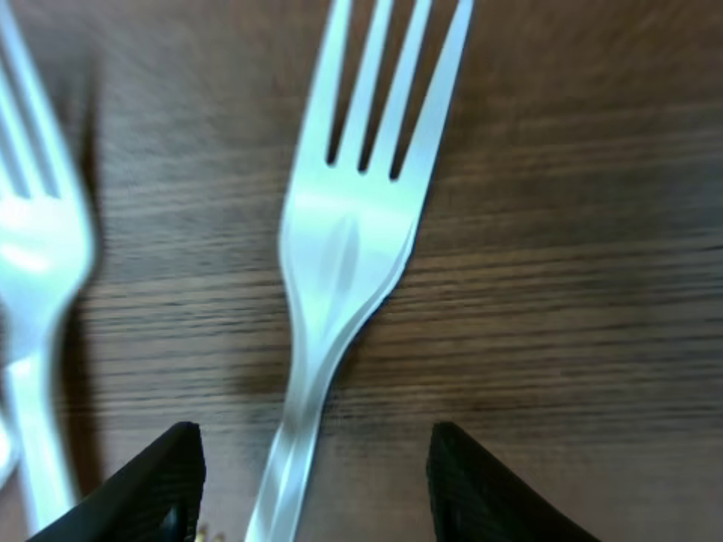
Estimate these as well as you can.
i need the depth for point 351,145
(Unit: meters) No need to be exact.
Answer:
0.10m
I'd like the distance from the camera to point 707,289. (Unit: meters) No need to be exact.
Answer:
0.10m
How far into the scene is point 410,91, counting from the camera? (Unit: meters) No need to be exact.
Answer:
0.10m
